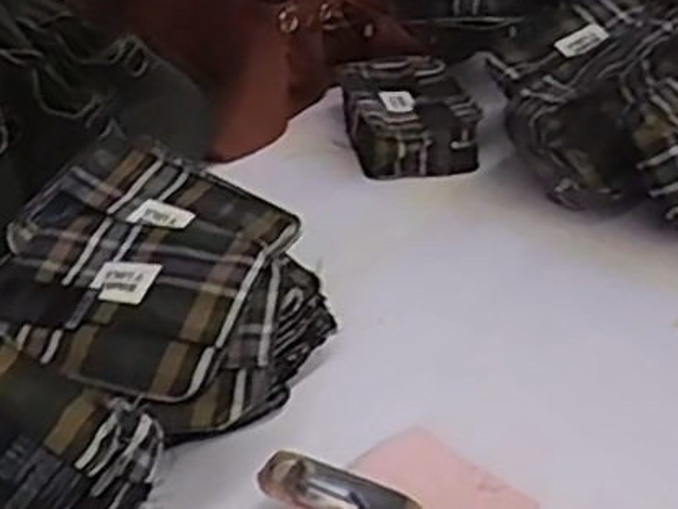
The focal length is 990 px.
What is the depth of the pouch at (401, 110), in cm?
110.0
